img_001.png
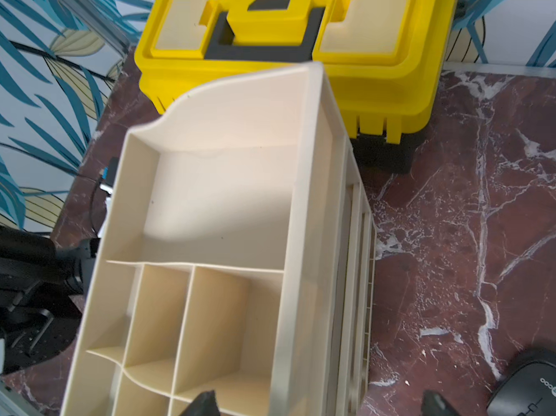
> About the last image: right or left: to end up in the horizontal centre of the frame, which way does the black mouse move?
left
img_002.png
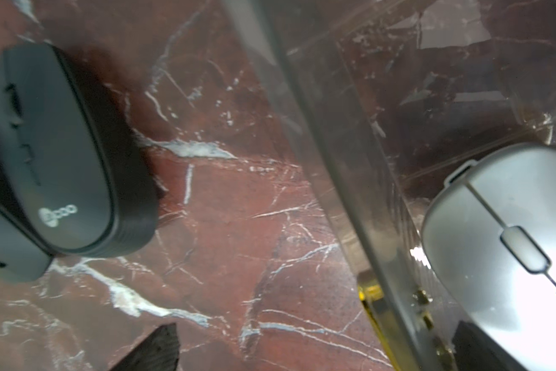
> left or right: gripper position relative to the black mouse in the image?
right
